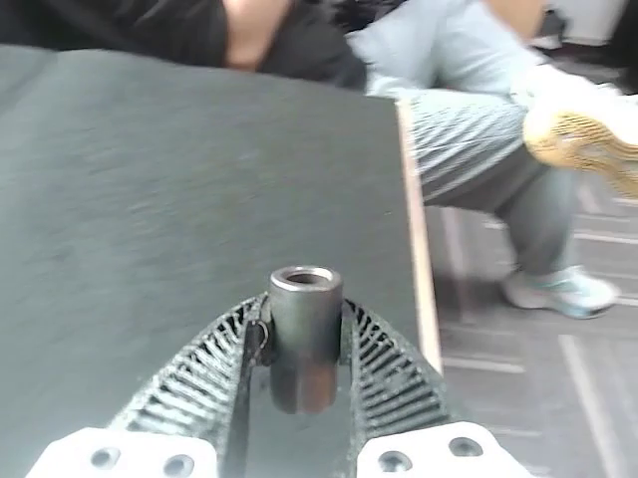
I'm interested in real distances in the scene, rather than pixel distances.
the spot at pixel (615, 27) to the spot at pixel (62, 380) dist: 233.7 cm.
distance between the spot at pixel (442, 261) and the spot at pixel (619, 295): 39.4 cm.
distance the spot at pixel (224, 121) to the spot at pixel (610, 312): 96.4 cm.
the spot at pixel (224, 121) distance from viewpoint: 34.6 cm.
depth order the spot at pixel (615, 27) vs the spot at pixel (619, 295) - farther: The spot at pixel (615, 27).
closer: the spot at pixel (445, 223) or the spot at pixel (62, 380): The spot at pixel (62, 380).
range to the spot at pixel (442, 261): 103.3 cm.
